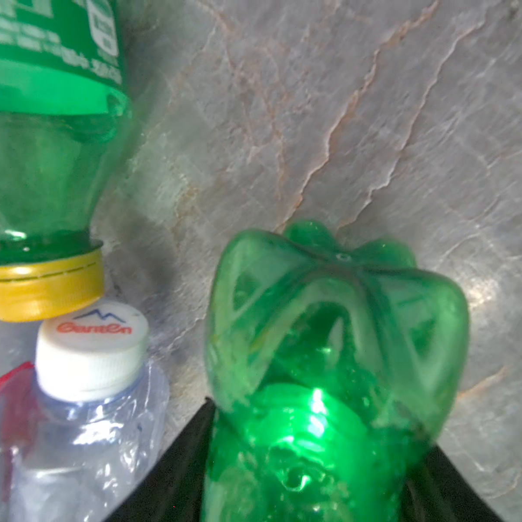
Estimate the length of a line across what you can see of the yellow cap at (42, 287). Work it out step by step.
Physical size ≈ 1.6 cm
Opposite edges: (39, 263), (47, 318)
Apparent size = √((47 − 39)² + (318 − 263)²) = 56 px
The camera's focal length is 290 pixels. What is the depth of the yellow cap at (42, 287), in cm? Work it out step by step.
Depth = focal length × physical size / apparent size = 290 × 1.6 / 56 = 8.3 cm
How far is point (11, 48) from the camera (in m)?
0.07
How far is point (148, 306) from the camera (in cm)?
13.1
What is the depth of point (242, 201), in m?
0.11
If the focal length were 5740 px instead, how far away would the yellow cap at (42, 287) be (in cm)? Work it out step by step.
Depth = focal length × physical size / apparent size = 5740 × 1.6 / 56 = 164.0 cm
